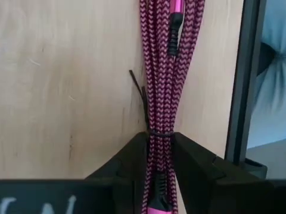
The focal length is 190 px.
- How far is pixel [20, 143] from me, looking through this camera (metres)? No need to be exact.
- Approx. 0.09 metres
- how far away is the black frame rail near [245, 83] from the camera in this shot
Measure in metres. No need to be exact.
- Approx. 0.14 metres
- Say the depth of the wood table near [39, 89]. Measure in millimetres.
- Approx. 87 millimetres
